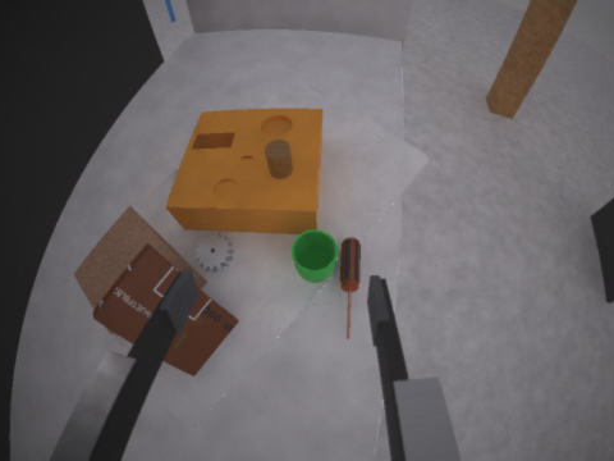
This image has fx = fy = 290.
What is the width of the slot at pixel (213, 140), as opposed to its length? 2.8 cm.
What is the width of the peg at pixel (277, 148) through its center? 2.7 cm.
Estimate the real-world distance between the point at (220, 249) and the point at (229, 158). 11.1 cm.
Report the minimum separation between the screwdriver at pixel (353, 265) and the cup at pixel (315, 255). 0.6 cm.
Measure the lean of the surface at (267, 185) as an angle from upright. 90 deg.
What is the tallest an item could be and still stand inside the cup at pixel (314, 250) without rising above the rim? 4.0 cm.
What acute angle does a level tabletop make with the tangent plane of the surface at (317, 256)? 1 deg.
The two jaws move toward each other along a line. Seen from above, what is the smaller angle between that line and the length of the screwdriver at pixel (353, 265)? 88 deg.
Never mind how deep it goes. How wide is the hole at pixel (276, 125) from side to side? 4.2 cm.
